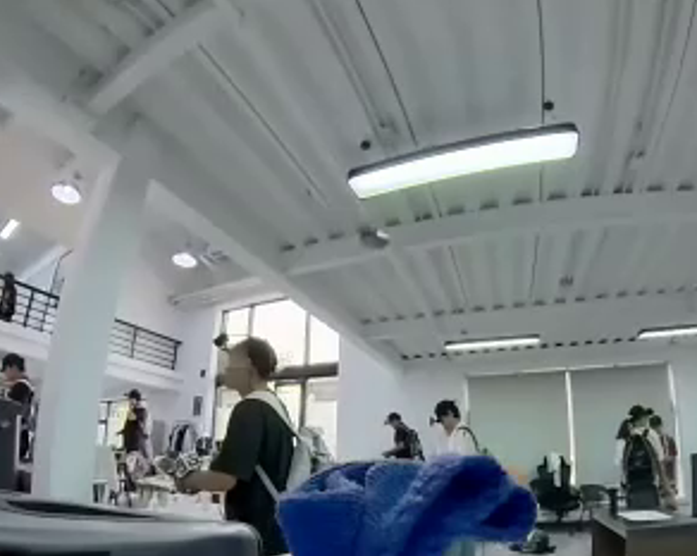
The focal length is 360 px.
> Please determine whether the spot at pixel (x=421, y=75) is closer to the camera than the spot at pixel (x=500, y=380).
Yep.
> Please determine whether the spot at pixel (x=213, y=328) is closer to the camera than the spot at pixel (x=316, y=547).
Nope.
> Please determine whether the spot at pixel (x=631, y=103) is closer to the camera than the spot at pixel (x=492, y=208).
Yep.
